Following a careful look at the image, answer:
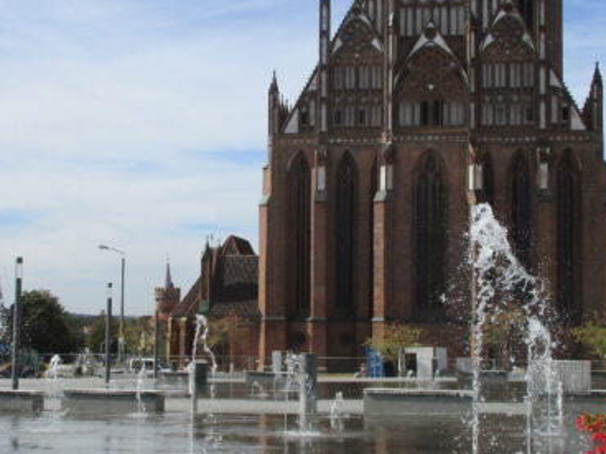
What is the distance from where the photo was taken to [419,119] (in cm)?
6464

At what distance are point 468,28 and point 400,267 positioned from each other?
45.7ft

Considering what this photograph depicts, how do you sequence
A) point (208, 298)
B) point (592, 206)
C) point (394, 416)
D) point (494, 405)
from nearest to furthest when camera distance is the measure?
point (394, 416)
point (494, 405)
point (592, 206)
point (208, 298)

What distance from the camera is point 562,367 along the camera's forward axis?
32.2 meters

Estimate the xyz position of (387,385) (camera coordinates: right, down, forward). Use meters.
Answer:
(3.31, 6.20, 44.26)

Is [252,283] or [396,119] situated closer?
[396,119]

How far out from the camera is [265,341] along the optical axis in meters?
65.0

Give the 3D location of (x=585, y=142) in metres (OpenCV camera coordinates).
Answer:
(15.62, -4.69, 63.11)

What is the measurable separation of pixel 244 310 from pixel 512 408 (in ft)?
158

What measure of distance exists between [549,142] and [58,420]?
1810 inches

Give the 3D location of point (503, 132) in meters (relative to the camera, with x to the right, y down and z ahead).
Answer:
(11.17, -5.29, 63.61)

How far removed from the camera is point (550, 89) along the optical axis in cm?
6352

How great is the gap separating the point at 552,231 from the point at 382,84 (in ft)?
41.6

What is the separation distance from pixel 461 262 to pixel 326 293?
782cm

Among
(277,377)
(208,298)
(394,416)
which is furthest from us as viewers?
(208,298)

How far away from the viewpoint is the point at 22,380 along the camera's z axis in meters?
44.9

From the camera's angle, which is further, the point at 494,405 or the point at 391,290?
the point at 391,290

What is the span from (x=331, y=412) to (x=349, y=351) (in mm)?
39510

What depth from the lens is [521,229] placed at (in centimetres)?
6369

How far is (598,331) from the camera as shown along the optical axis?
54383 mm

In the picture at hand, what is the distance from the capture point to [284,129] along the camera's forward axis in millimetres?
65780

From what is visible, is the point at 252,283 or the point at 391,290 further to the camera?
the point at 252,283

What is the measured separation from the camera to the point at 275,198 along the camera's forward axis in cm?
6537
